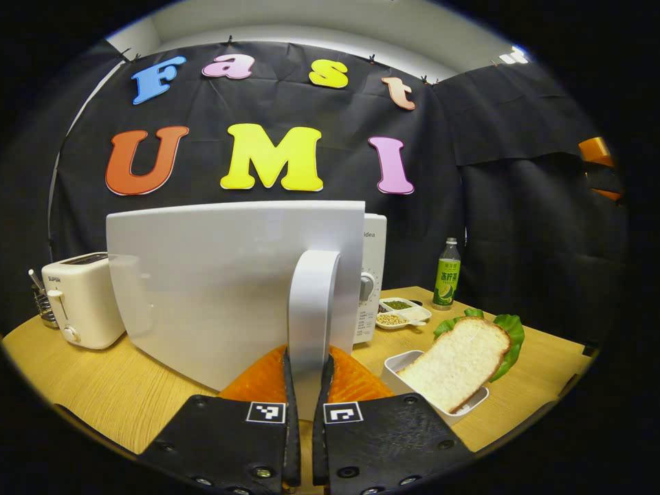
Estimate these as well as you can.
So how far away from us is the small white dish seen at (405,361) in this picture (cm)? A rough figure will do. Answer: 26 cm.
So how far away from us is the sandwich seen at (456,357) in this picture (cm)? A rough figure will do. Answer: 19 cm.
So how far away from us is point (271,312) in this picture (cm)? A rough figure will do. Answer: 13 cm.
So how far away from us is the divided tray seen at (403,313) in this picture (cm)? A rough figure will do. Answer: 46 cm.
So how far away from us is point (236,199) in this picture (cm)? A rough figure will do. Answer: 62 cm.
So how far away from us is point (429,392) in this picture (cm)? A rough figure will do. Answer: 17 cm.
